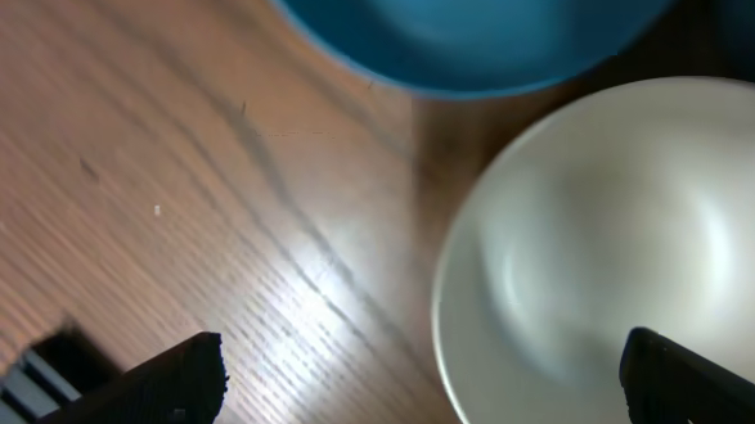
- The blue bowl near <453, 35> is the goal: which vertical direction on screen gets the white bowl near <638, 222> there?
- Up.
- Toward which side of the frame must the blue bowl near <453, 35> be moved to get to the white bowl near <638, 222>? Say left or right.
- Right.
